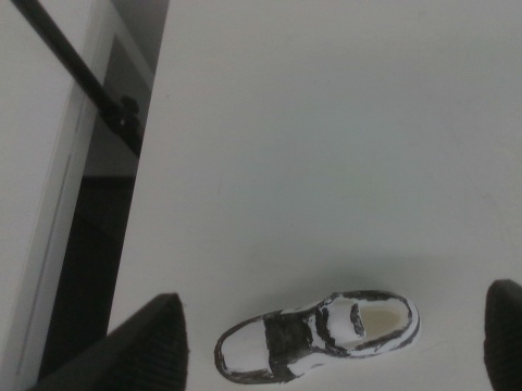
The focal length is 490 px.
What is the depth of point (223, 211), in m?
0.47
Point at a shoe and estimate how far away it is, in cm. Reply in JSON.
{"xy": [361, 324], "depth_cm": 35.3}
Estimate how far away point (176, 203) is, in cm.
47.9
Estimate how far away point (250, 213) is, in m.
0.47
